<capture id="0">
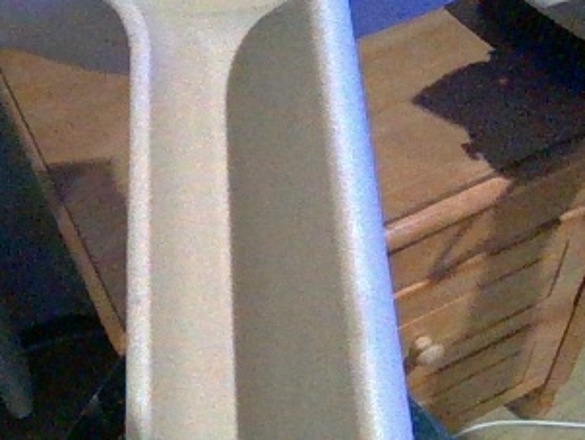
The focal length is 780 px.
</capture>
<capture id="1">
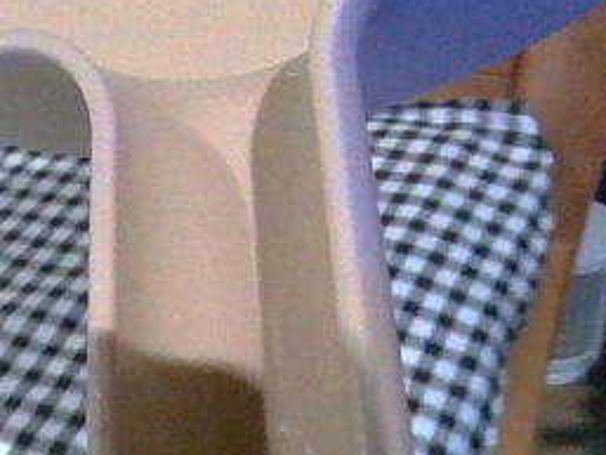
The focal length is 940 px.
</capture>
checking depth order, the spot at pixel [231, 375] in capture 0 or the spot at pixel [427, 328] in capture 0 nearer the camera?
The spot at pixel [231, 375] in capture 0

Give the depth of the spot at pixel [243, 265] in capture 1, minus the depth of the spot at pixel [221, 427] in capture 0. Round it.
2 cm

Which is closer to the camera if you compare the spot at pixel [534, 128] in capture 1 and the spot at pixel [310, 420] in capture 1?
The spot at pixel [310, 420] in capture 1

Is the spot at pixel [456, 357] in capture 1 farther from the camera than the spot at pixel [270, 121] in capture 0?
Yes

